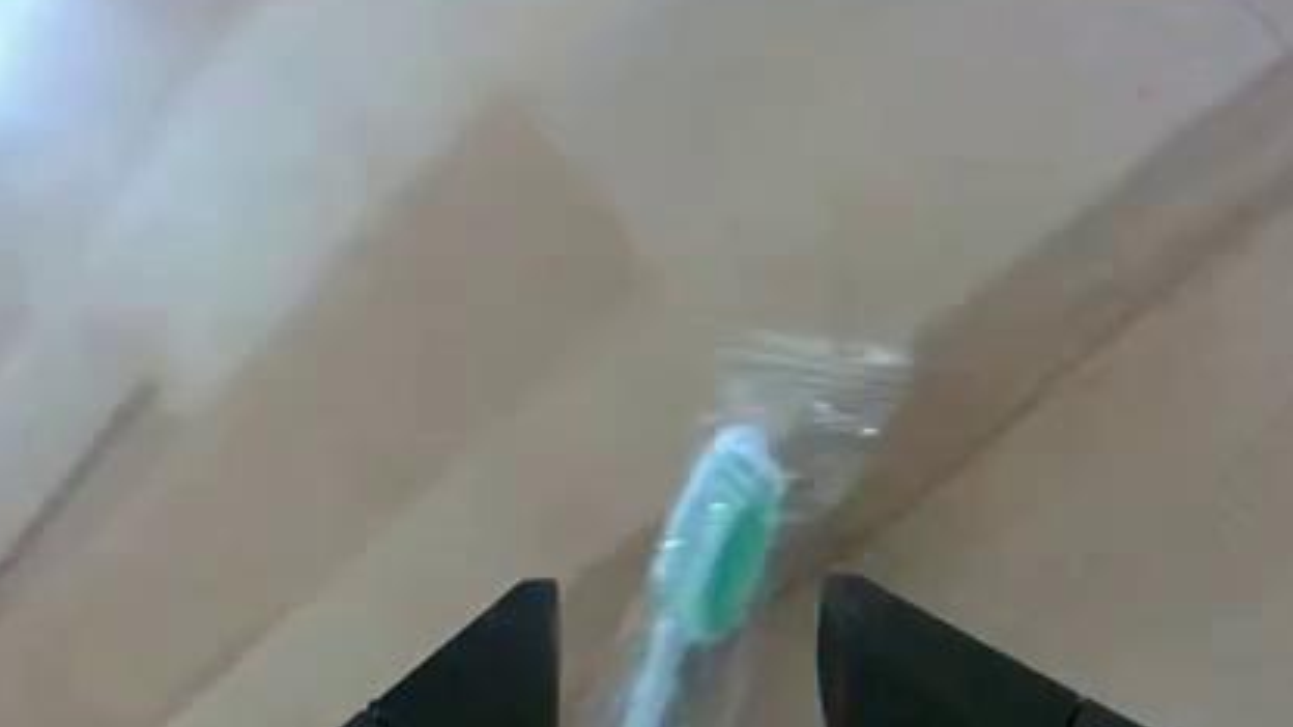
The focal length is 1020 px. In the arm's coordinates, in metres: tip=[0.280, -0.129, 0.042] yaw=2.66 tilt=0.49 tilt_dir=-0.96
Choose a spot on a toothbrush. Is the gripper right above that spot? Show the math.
Toothbrush: at (722, 526)
Spot straight below the gripper: (822, 535)
Error right in the picture ≈ -0.014 m
Error up in the picture ≈ 0.002 m
Picture right, in the arm's axes = (cos(yaw), sin(yaw)) = (cos(2.66), sin(2.66)) = (-0.886, 0.463)
Picture up, in the arm's axes = (-sin(yaw), cos(yaw)) = (-0.463, -0.886)
Move = error right · picture right + error up · picture up = -0.014 · (-0.886, 0.463) + 0.002 · (-0.463, -0.886) = (0.011, -0.008) m
New position = tip + move = (0.280, -0.129) + (0.011, -0.008) = (0.291, -0.137) m
Distance to move = √(0.011² + (-0.008)²) = 0.014 m
Lined up (within 0.02 m)? 0.014 < 0.02, so yes
